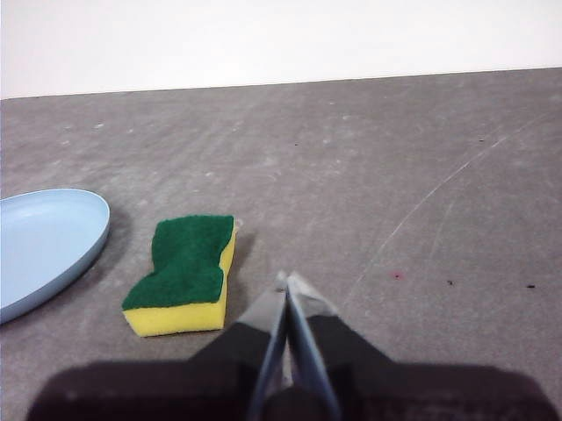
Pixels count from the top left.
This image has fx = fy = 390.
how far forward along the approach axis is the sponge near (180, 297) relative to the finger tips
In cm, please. 11.0 cm
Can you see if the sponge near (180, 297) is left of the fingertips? yes
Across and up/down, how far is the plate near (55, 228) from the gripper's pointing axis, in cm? 23.9 cm to the left, 9.5 cm down
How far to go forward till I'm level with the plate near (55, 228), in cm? 26.2 cm
